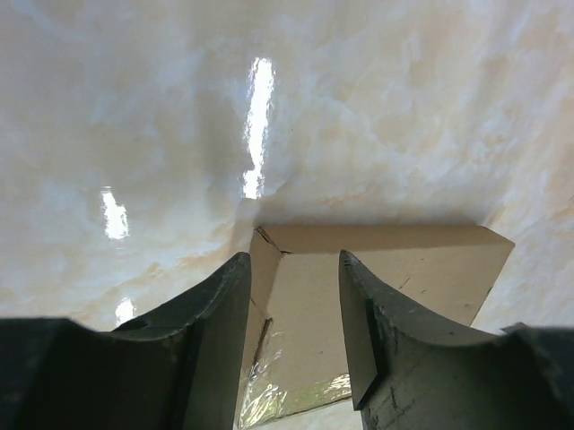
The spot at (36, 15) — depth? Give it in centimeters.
11.5 centimeters
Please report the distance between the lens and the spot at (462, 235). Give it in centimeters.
25.6 centimeters
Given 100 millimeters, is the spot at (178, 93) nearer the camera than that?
no
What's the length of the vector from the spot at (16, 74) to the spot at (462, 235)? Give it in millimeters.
267 millimeters
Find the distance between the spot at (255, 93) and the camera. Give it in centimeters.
15.8 centimeters
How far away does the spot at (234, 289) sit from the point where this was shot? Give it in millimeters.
109 millimeters
